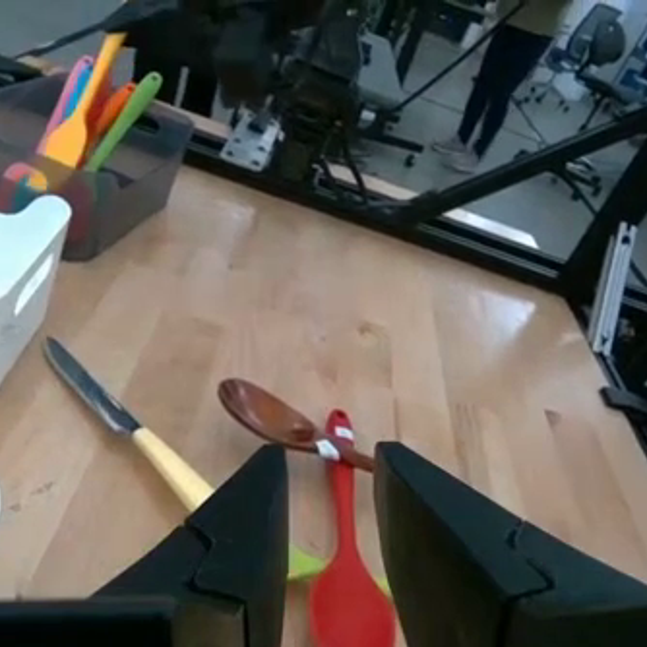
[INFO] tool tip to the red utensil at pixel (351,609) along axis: 138 millimeters
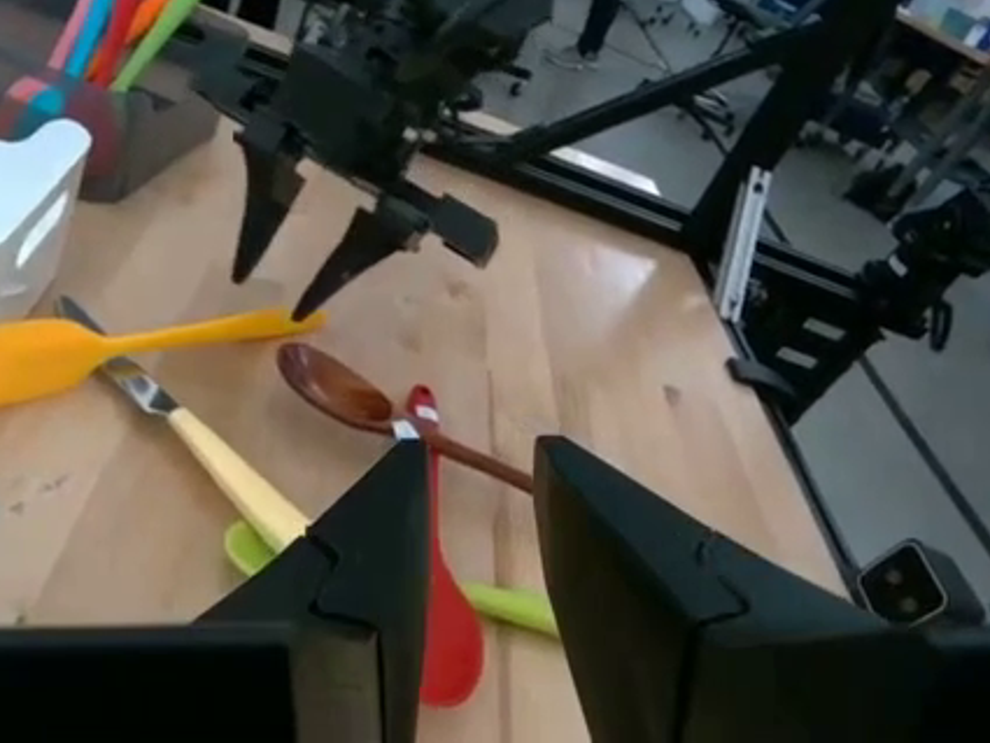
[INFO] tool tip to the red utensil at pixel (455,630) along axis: 142 millimeters
